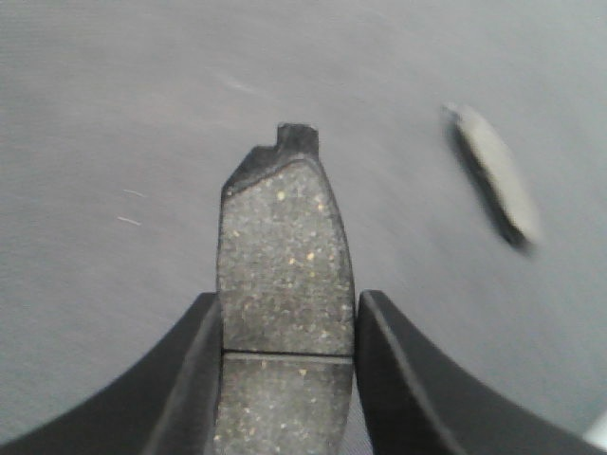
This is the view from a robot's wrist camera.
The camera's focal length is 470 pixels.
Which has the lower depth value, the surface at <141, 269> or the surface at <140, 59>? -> In the depth comparison of the surface at <141, 269> and the surface at <140, 59>, the closer one is the surface at <141, 269>.
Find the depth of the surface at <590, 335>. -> Looking through the camera, the surface at <590, 335> is about 0.367m away.
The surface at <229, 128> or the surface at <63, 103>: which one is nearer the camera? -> Of the surface at <63, 103> and the surface at <229, 128>, the one nearer the lens is the surface at <63, 103>.
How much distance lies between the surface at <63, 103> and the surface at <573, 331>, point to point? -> The real-world distance between the surface at <63, 103> and the surface at <573, 331> is approximately 0.378m.
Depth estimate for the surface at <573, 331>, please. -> The depth of the surface at <573, 331> is 0.359m.
